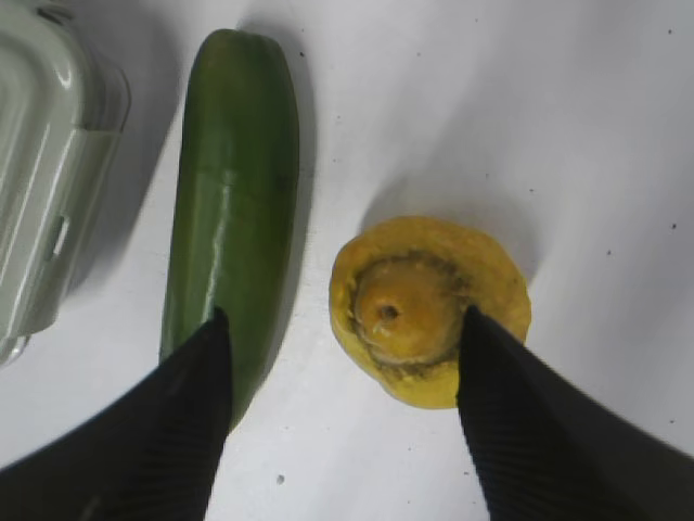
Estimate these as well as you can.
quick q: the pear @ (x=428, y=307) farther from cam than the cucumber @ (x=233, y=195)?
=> No
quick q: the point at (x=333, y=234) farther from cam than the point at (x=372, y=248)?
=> Yes
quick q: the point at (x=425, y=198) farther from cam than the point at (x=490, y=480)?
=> Yes
